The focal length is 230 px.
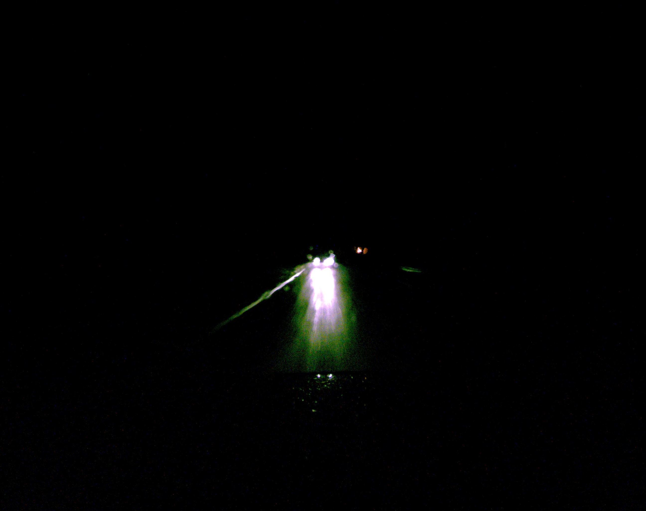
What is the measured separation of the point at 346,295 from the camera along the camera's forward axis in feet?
31.3

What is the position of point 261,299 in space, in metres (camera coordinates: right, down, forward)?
(-2.38, 1.58, 8.62)

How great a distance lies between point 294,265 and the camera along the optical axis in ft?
98.1

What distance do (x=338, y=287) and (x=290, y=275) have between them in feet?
19.7

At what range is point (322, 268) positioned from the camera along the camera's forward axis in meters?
28.1

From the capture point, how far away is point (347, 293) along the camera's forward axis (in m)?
9.98

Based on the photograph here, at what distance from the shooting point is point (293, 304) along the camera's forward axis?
7.93m

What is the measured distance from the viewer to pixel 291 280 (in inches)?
614

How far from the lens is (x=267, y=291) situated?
1007 cm

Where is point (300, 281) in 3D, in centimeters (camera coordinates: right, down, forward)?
(-153, 154, 1481)

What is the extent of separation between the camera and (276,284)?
474 inches

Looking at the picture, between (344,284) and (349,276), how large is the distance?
4614mm

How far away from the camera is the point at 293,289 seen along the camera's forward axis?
11646 mm

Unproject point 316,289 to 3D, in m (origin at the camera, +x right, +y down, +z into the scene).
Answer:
(-0.40, 1.56, 11.23)
